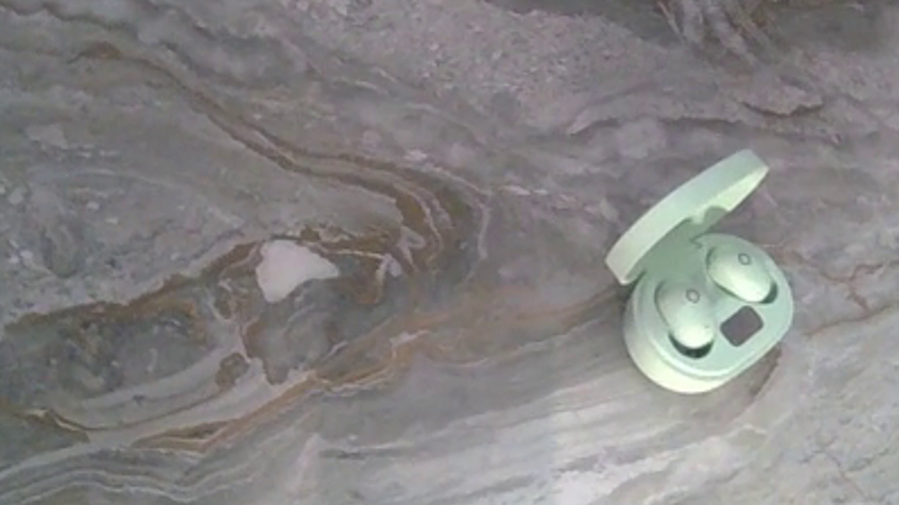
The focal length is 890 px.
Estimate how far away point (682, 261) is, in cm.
27.3
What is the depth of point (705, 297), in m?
0.262
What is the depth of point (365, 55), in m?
0.298
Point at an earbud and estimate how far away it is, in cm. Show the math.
Position in the image: (685, 309)
Opposite edges: (672, 285), (705, 349)
Span in pixels = sqrt((705 - 672)^2 + (349 - 285)^2) = 72 px
True span: about 2.1 cm
Distance from the camera = focal length * true span / span in pixels = 890 * 2.1 / 72 = 26.0 cm
